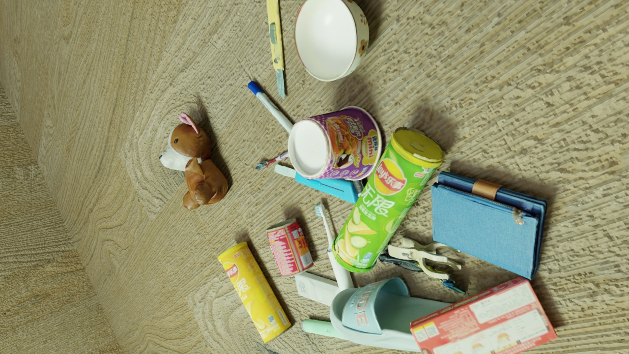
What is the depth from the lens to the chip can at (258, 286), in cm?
97.8
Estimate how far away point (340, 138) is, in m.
0.593
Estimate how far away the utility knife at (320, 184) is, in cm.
77.1
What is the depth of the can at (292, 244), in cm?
83.5
